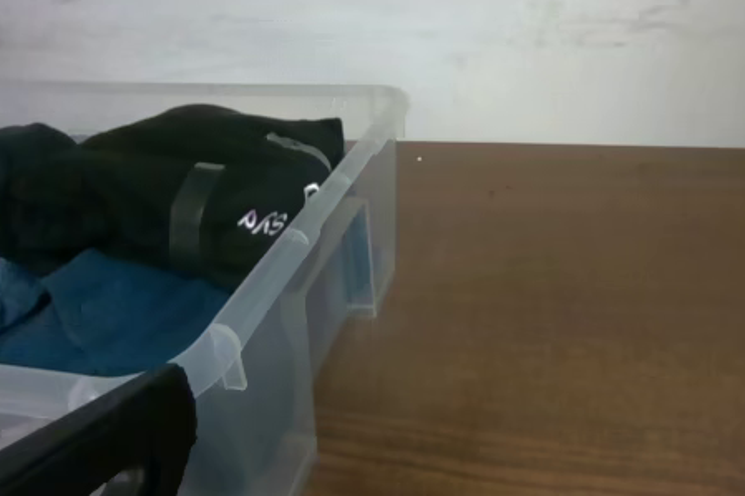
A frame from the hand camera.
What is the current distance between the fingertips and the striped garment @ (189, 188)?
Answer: I'd put it at 180 millimeters.
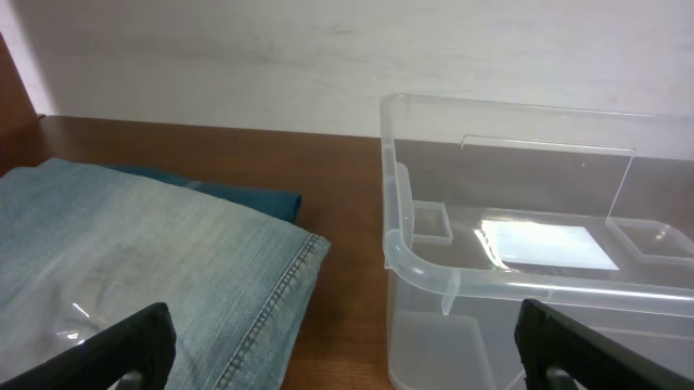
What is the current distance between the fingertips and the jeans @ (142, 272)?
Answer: I'd put it at 189 millimeters.
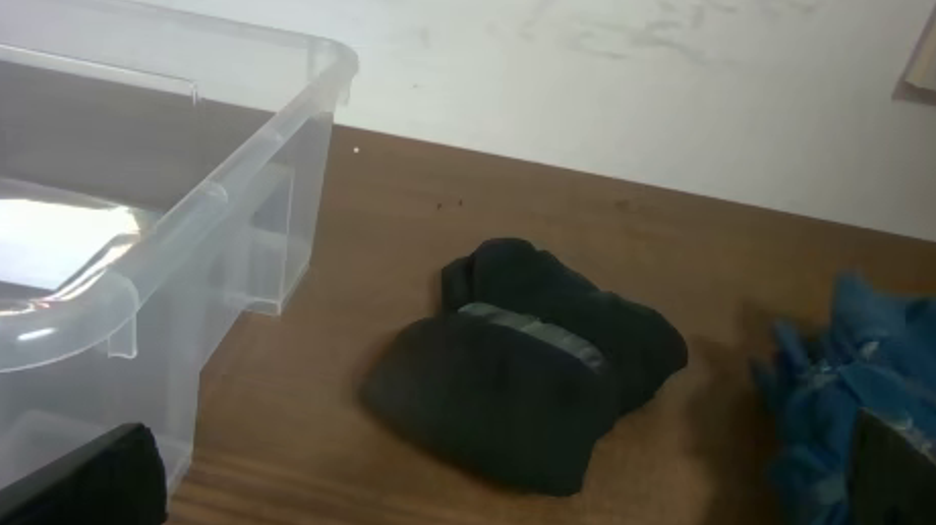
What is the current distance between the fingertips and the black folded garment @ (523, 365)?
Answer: I'd put it at 217 millimeters.
